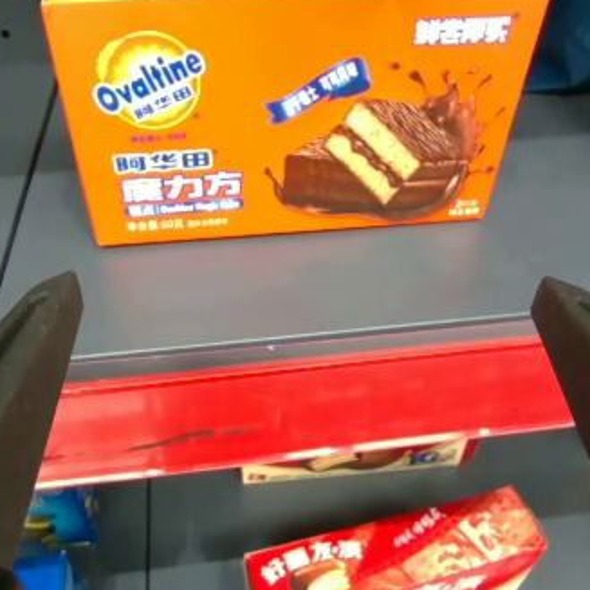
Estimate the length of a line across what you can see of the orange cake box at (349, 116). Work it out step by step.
Real size ≈ 18.0 cm
Edge pixels: (67, 116), (513, 116)
Apparent size = 513 - 67 = 446 px
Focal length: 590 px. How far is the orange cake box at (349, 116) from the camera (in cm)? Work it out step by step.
Depth = focal length × real size / apparent size = 590 × 18.0 / 446 = 23.8 cm
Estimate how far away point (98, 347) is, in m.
0.221
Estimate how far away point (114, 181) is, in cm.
24.4
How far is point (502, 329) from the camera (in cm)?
23.0
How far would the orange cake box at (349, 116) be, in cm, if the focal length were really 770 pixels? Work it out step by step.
Depth = focal length × real size / apparent size = 770 × 18.0 / 446 = 31.1 cm
